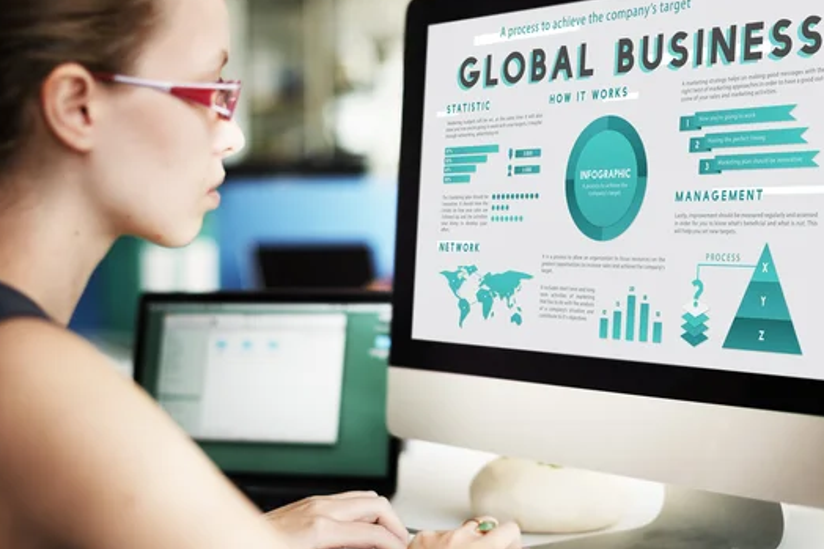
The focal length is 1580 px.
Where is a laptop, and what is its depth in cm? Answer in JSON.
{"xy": [275, 387], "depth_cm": 147.8}
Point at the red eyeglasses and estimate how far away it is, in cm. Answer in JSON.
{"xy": [189, 92], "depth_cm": 104.5}
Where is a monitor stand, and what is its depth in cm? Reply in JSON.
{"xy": [680, 540], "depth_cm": 124.9}
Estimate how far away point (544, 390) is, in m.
1.247
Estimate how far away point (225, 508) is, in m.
0.898
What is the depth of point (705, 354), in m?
1.149
